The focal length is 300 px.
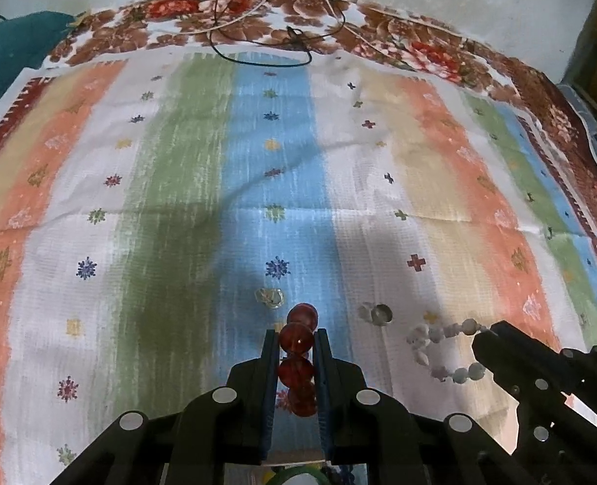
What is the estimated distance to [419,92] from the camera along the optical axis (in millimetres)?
521

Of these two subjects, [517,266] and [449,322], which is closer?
[449,322]

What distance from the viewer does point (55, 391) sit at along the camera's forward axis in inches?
6.52

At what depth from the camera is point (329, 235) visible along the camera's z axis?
0.969 ft

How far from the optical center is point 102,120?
342 millimetres

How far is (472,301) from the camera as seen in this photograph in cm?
28.3

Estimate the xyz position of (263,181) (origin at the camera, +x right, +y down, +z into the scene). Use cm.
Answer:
(-3.7, -6.6, 31.9)

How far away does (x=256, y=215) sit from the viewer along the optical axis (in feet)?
0.966

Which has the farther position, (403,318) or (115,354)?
(403,318)

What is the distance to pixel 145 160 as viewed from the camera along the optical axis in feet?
1.026

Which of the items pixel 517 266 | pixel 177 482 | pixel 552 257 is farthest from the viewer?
pixel 552 257

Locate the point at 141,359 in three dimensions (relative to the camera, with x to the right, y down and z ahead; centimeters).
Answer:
(-12.4, 9.0, 20.2)

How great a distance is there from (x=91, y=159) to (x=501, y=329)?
43.2 centimetres

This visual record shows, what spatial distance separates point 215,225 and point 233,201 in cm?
3.3

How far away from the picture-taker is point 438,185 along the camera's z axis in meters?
0.367

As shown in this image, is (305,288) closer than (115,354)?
No

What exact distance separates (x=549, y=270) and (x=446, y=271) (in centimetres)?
22.6

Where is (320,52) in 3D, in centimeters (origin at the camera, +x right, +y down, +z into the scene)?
(4.6, -39.5, 53.6)

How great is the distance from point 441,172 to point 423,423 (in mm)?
392

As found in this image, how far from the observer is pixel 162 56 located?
452 millimetres

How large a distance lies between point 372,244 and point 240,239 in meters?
0.130

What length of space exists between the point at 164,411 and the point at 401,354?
202 mm

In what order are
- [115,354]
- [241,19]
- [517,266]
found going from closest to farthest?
[115,354] → [517,266] → [241,19]
